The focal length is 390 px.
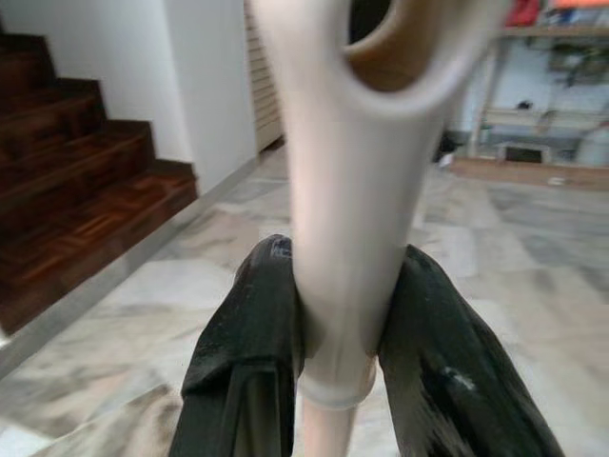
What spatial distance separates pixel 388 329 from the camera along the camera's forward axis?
79 millimetres

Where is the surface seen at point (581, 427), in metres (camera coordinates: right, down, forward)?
(0.592, 0.430, 0.831)

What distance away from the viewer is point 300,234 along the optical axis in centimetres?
7.0

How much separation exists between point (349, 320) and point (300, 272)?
1.4 cm

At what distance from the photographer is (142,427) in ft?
2.850

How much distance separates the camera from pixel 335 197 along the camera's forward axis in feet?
0.198

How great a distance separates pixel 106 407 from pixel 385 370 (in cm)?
103.9

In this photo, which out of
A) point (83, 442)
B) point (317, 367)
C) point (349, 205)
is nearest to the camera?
point (349, 205)

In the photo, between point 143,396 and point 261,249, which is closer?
point 261,249

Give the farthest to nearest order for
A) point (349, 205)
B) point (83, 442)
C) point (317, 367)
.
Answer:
point (83, 442) > point (317, 367) > point (349, 205)

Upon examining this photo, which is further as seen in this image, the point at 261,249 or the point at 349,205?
the point at 261,249

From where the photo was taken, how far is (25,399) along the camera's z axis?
0.930 m

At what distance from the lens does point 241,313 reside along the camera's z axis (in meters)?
0.065

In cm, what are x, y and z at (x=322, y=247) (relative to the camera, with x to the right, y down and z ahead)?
(0.3, 0.3, 6.7)

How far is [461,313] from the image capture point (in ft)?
0.216

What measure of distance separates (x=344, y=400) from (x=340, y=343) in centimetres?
2.9

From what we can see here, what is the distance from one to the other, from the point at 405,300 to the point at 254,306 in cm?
2.8

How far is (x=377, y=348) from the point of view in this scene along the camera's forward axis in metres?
0.090

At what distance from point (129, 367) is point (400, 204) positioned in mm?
1110

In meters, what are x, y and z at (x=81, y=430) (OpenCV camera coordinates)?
(-0.505, 0.455, 0.866)

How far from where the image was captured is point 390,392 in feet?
0.257

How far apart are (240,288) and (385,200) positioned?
35 mm

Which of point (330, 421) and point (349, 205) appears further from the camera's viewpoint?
point (330, 421)
